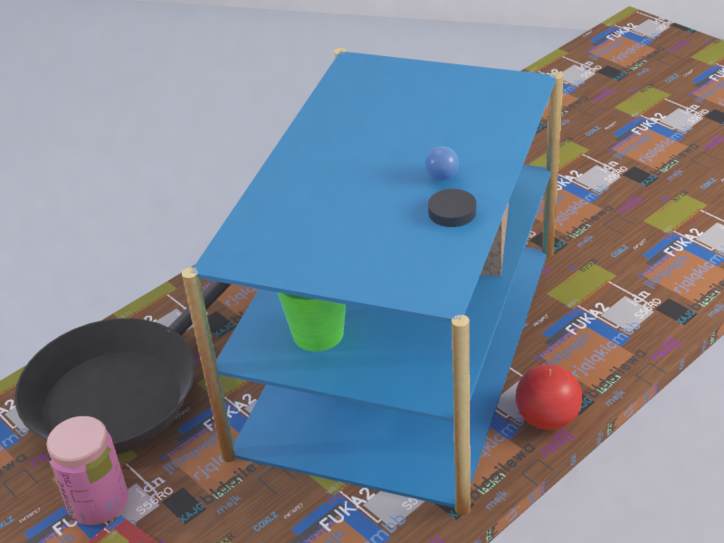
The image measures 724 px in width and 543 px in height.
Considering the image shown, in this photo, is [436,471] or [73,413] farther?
[73,413]

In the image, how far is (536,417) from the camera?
4.666ft

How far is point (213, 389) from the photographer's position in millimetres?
1367

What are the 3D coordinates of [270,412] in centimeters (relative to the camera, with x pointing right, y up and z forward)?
(-12.1, -18.6, 150.6)

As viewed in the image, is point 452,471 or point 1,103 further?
point 1,103

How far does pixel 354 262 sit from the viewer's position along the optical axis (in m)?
1.254

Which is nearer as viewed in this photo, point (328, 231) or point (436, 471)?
point (328, 231)

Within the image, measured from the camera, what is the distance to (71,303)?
295.6 cm

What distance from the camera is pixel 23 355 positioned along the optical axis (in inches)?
110.95

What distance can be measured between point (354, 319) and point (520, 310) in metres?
0.319

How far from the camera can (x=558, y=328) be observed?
5.255ft

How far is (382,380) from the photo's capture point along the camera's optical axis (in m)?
1.326

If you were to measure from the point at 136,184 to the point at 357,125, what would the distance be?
1997 mm

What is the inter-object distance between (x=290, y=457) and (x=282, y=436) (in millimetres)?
37

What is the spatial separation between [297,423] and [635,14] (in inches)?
48.65

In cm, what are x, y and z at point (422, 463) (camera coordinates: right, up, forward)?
(7.5, -24.0, 142.3)

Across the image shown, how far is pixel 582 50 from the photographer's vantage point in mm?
2182

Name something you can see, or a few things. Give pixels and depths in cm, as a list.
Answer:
- pan (112,376): 158.0 cm
- cap (452,207): 129.7 cm
